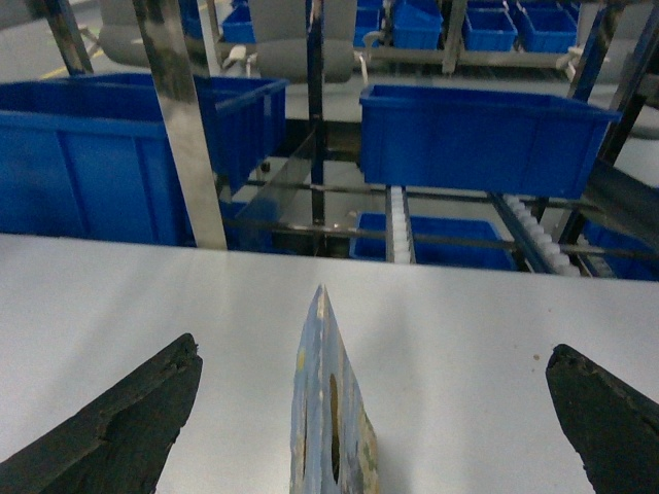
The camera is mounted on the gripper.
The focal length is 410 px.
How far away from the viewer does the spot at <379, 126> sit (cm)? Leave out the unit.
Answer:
78.2
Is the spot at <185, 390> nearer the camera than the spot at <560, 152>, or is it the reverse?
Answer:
spot at <185, 390>
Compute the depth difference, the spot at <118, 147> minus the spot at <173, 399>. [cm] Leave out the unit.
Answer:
39.9
